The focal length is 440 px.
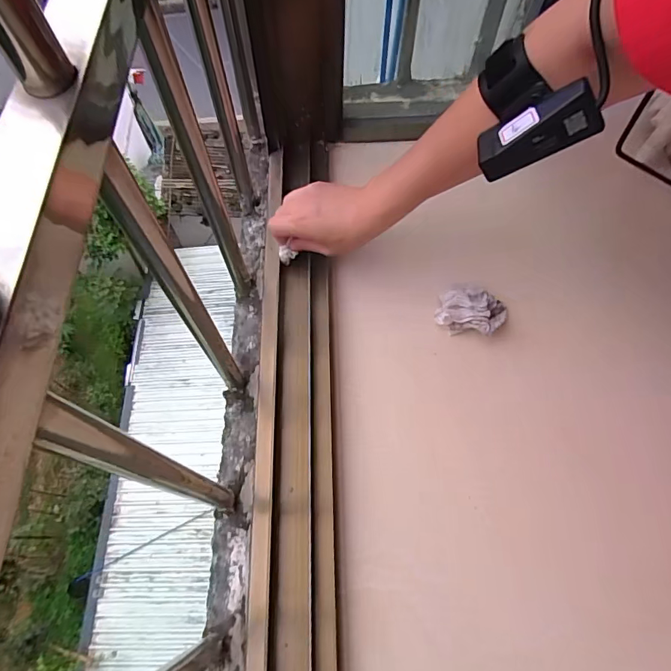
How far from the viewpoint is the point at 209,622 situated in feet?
1.261

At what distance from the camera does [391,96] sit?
621 millimetres

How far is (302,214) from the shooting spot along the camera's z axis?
0.418 metres

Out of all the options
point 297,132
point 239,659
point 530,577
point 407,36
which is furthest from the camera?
point 407,36

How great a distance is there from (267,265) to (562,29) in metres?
0.326

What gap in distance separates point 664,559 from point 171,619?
1.590 feet

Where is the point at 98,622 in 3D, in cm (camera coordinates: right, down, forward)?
(-23.0, 27.9, 43.1)

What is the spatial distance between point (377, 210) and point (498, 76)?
5.26 inches

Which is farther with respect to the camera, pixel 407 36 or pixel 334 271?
pixel 407 36

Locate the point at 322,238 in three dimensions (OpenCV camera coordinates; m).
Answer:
(-0.013, -0.092, 0.424)

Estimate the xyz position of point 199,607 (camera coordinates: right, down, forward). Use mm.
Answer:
(-143, 287, 468)

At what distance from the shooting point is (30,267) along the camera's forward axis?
135 millimetres

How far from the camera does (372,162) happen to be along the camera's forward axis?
1.875ft

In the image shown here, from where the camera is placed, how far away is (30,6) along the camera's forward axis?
5.58 inches

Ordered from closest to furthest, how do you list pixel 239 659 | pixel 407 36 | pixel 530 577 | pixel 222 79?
pixel 239 659, pixel 222 79, pixel 530 577, pixel 407 36

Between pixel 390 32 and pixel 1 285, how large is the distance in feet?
5.048

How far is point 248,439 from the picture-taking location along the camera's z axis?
1.430 ft

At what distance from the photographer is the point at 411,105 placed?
596 millimetres

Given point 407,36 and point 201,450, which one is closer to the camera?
point 407,36

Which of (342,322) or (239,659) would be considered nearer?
(239,659)

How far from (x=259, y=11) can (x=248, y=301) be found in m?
0.353

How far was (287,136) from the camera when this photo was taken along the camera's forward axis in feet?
1.795

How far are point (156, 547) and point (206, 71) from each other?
0.488m
